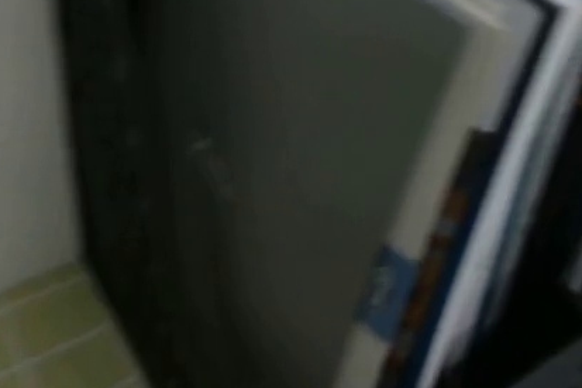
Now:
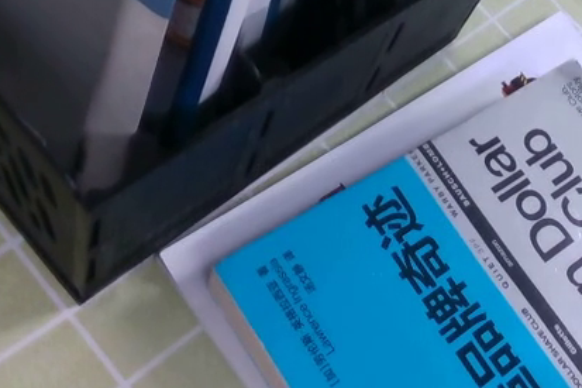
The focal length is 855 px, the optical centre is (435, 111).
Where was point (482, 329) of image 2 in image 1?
out of view
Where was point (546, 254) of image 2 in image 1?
out of view
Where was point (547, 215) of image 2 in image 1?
out of view
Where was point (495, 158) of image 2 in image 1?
out of view
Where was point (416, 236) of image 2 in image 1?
out of view
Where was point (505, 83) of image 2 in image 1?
out of view
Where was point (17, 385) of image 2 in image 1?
out of view
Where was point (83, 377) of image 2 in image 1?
out of view
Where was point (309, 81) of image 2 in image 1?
out of view
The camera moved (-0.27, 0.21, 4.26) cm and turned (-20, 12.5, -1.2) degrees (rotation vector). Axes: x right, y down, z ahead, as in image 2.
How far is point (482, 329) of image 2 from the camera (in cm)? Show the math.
Same point in image 1: out of view, so can't triangulate
Depth by eye ~ 41.0 cm
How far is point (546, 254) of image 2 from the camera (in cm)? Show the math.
Same point in image 1: out of view, so can't triangulate
Depth by eye ~ 44.3 cm
